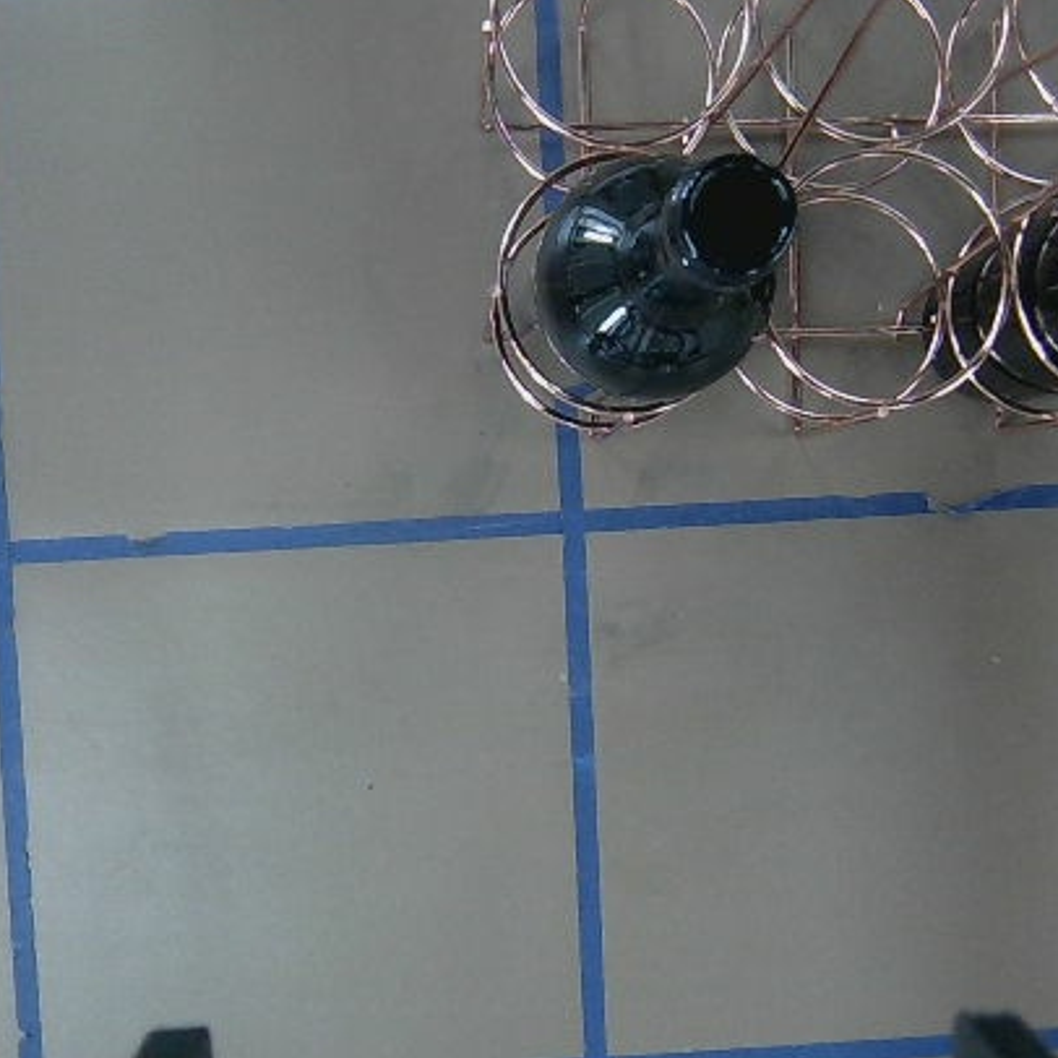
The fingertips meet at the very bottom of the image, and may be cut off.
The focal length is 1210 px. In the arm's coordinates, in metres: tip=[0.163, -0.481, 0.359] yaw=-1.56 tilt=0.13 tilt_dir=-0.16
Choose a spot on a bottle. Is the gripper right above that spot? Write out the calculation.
Bottle: at (639, 316)
Going straight down, the gripper lands at: (499, 750)
Offset right in the picture ≈ 0.038 m
Offset up in the picture ≈ 0.140 m
Picture right, in the arm's axes = (cos(yaw), sin(yaw)) = (cos(-1.56), sin(-1.56)) = (0.011, -1.000)
Picture up, in the arm's axes = (-sin(yaw), cos(yaw)) = (1.000, 0.011)
Move = offset right × picture right + offset up × picture up = 0.038 × (0.011, -1.000) + 0.140 × (1.000, 0.011) = (0.140, -0.036) m
Target = tip + move = (0.163, -0.481) + (0.140, -0.036) = (0.303, -0.517) m
Distance to move = √(0.140² + (-0.036)²) = 0.145 m
Lined up (within 0.02 m)? 0.145 ≥ 0.02, so no
